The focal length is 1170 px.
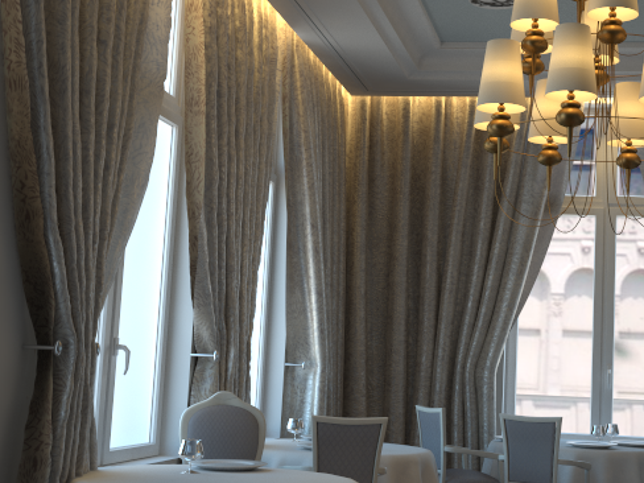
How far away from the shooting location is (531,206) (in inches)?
432

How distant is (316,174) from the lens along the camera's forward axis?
994 centimetres

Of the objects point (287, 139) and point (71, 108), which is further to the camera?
point (287, 139)

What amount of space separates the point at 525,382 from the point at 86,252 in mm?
12703

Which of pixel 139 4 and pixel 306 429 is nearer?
pixel 139 4

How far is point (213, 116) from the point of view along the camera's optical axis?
777 centimetres

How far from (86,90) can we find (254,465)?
213 centimetres

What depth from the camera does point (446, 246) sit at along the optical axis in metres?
11.4

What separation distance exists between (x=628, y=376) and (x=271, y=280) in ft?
28.6

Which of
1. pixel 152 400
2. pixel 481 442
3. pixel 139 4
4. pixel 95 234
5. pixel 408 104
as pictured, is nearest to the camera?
pixel 95 234

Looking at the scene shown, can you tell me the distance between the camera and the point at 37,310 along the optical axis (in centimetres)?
568

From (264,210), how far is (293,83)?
1525mm

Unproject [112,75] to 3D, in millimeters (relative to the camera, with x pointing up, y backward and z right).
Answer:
(870, -6233, -1091)

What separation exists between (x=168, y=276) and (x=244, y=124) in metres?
1.19

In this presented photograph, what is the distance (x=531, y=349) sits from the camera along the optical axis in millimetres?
17672

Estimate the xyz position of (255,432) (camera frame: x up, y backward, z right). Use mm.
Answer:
(-1138, -7087, -392)

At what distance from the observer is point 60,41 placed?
558cm

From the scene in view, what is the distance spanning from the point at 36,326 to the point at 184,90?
289cm

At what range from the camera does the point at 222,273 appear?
799 centimetres

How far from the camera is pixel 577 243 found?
58.0ft

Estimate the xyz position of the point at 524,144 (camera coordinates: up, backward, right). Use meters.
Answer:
(0.94, -11.16, 1.95)

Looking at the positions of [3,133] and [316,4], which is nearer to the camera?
[3,133]

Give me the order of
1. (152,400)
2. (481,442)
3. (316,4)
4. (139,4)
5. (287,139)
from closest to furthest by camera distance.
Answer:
(139,4)
(152,400)
(316,4)
(287,139)
(481,442)
